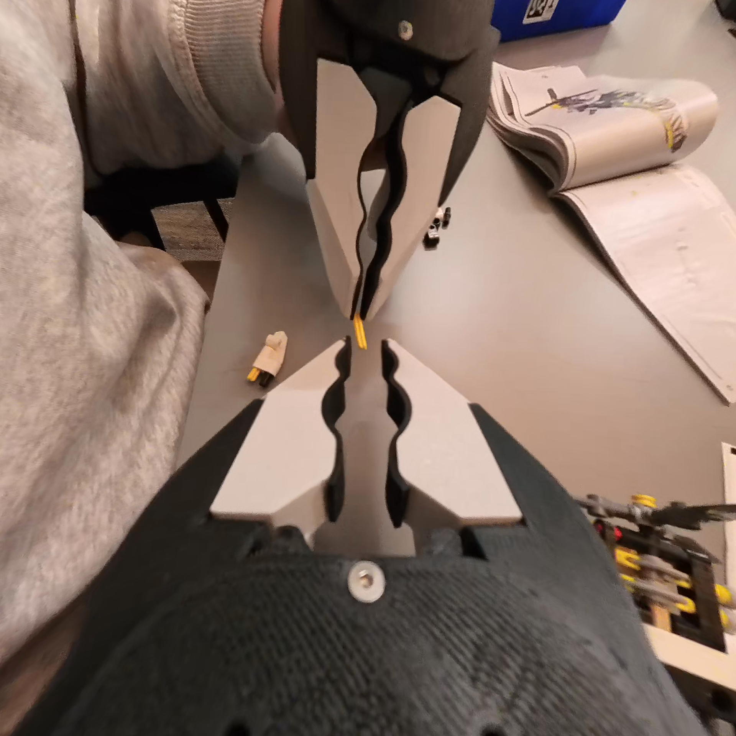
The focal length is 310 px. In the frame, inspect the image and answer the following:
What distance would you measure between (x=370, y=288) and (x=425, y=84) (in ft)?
0.285

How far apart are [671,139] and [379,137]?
25.3 centimetres

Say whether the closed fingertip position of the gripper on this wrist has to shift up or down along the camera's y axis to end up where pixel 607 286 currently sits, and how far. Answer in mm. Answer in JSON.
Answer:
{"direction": "up", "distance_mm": 44}

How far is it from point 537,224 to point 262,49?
0.217 metres

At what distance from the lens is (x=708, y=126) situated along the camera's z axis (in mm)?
243

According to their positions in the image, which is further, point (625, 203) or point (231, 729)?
point (625, 203)

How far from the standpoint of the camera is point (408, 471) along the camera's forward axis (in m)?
0.073

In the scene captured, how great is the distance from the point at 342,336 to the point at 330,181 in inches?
3.54

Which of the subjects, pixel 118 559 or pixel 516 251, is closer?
pixel 118 559

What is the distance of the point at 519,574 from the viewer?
0.054 metres

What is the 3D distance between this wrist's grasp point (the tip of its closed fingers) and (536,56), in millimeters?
446

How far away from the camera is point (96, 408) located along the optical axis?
149mm

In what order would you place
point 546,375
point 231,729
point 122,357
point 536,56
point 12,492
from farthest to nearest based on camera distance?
point 536,56 > point 546,375 > point 122,357 > point 12,492 > point 231,729

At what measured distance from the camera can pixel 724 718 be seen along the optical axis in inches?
3.39

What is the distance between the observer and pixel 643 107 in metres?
0.242

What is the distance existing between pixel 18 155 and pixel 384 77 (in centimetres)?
17.4

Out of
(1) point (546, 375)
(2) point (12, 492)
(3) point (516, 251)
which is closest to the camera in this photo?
(2) point (12, 492)

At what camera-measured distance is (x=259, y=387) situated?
0.599 feet

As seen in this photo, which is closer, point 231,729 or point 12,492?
point 231,729

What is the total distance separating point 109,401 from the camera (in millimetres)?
168

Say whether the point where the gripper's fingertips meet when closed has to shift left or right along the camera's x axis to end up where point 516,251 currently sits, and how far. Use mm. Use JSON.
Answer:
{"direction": "right", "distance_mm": 113}

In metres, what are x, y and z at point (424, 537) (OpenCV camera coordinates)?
(0.014, 0.041, 0.074)

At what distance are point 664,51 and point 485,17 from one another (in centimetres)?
46.3

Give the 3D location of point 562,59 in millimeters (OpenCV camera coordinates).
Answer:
(224, -355, 356)

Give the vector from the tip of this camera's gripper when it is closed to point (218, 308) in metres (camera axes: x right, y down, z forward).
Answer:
(-0.098, -0.024, 0.050)

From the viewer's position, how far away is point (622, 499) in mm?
164

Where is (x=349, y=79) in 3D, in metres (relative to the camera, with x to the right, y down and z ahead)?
(-0.007, -0.114, 0.123)
